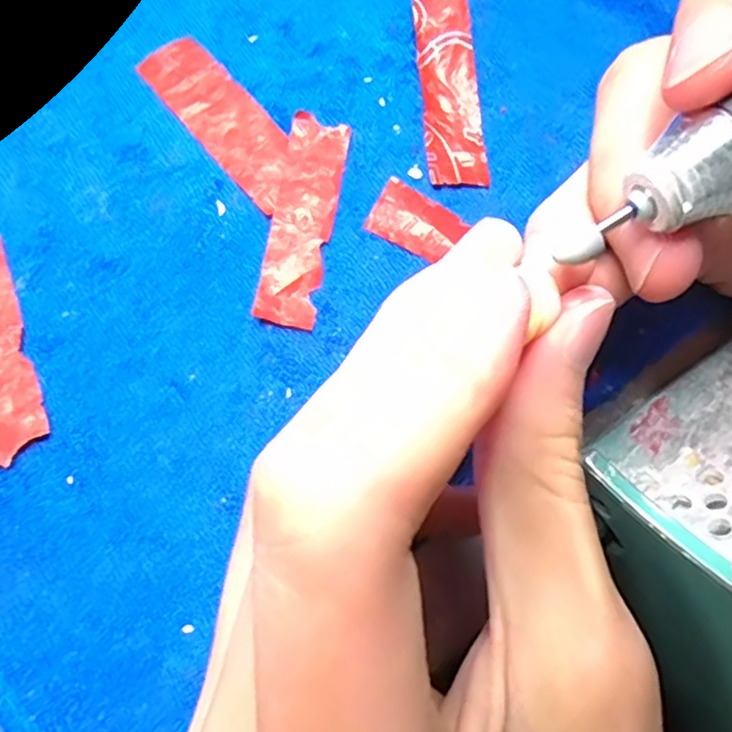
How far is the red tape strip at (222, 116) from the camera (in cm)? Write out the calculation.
Edge pixels: (146, 57), (276, 202)
Physical span ≈ 5.3 cm
Span in the image = √((276 − 146)² + (202 − 57)²) = 195 px
Focal length ≈ 640 px
Distance from the camera = focal length × physical span ÷ span in the image = 640 × 5.3 ÷ 195 = 17.4 cm
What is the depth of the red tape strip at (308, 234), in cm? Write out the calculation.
Edge pixels: (324, 126), (283, 327)
Physical span ≈ 5.4 cm
Span in the image = √((324 − 283)² + (327 − 126)²) = 205 px
Distance from the camera = focal length × physical span ÷ span in the image = 640 × 5.4 ÷ 205 = 16.9 cm
